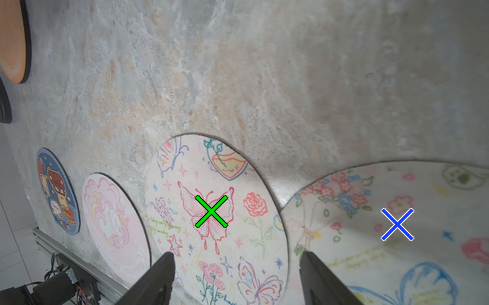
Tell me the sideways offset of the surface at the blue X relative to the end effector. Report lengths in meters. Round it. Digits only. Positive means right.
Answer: 0.09
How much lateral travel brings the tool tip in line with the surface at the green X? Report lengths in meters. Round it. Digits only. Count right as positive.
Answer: -0.03
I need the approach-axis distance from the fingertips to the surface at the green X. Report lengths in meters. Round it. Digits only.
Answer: 0.06
